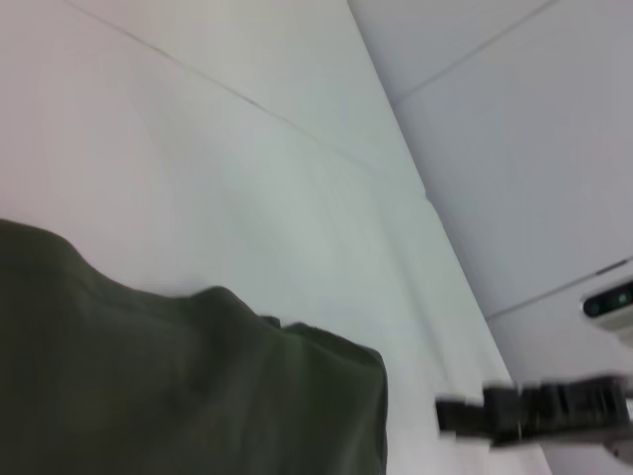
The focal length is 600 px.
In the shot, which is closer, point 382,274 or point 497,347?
point 382,274

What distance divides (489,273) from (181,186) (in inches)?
24.48

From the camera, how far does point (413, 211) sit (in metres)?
0.827

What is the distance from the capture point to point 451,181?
3.084 feet

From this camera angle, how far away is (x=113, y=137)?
0.357 m

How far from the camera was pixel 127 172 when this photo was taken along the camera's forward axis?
353mm

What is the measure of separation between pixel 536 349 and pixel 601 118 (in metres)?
0.334

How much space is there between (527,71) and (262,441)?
30.71 inches

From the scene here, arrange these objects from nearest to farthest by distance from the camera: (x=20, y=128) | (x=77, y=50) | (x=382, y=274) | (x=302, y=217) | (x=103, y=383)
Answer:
(x=103, y=383) → (x=20, y=128) → (x=77, y=50) → (x=302, y=217) → (x=382, y=274)

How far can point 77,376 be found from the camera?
0.219 metres

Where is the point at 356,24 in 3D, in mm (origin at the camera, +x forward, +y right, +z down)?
(1042, 80, -373)

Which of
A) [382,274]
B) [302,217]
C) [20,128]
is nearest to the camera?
[20,128]

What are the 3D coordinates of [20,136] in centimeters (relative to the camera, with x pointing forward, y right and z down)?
(29.7, -14.1, -5.2)

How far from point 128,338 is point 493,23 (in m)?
0.850

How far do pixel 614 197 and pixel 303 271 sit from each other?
54.8 centimetres

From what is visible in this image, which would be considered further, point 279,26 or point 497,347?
point 497,347

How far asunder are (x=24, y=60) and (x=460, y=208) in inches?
28.28

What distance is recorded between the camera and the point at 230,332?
0.296 meters

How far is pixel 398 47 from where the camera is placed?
3.296ft

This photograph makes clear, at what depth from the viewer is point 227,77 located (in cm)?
52.6

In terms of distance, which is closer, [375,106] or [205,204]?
[205,204]

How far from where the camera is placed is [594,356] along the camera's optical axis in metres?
0.819

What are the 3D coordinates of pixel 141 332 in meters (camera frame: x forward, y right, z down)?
(0.254, -0.070, 0.039)
